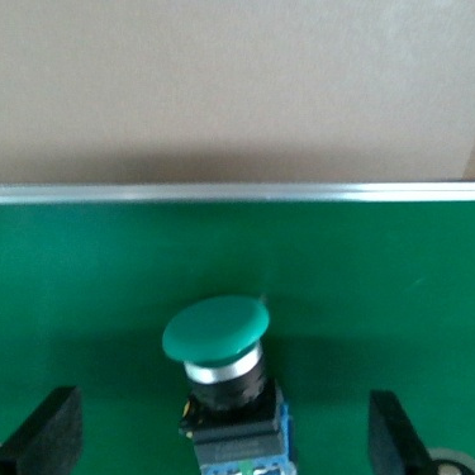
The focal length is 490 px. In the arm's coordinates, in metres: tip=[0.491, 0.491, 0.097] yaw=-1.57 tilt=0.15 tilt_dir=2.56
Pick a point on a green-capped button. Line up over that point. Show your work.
Green-capped button: at (212, 331)
Where the gripper would land: (235, 376)
Gap right in the image ~ -0.009 m
Gap up in the image ~ 0.015 m
Image right, in the arm's axes = (cos(yaw), sin(yaw)) = (cos(-1.57), sin(-1.57)) = (0.001, -1.000)
Image up, in the arm's axes = (-sin(yaw), cos(yaw)) = (1.000, 0.001)
Move = gap right * image right + gap up * image up = -0.009 * (0.001, -1.000) + 0.015 * (1.000, 0.001) = (0.015, 0.009) m
New position = tip + move = (0.491, 0.491) + (0.015, 0.009) = (0.506, 0.500) m
Distance to move = sqrt(0.015**2 + 0.009**2) = 0.017 m
Lined up before moving (within 0.02 m)? 0.017 < 0.02, so yes
